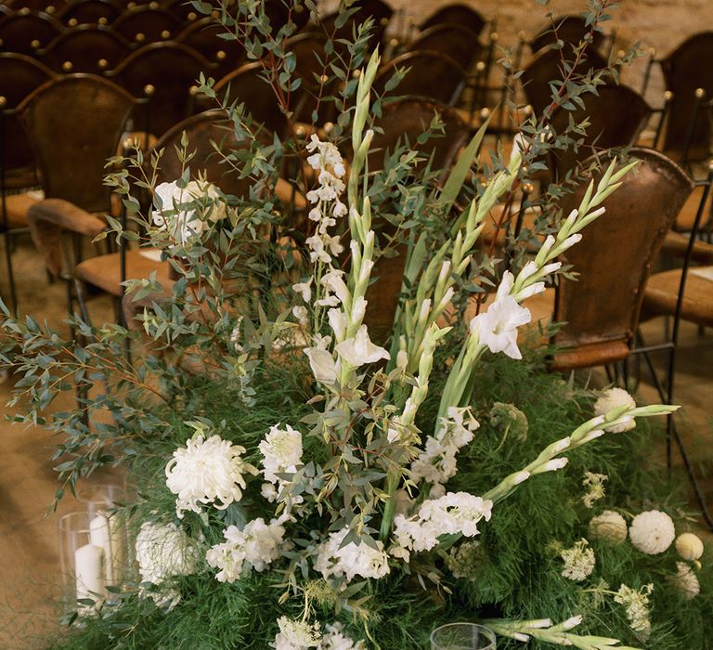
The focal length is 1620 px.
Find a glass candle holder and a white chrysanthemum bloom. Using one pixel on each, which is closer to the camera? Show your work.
Glass candle holder: pixel (81, 564), depth ≈ 276.8 cm
White chrysanthemum bloom: pixel (207, 474), depth ≈ 224.8 cm
Compare the depths: 224.8 < 276.8
Answer: white chrysanthemum bloom
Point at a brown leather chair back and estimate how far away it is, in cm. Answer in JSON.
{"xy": [617, 253], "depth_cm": 421.6}
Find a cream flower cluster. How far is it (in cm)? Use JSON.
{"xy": [326, 199], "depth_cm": 246.7}
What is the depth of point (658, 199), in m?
4.141
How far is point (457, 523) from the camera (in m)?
2.303
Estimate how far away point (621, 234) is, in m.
4.171
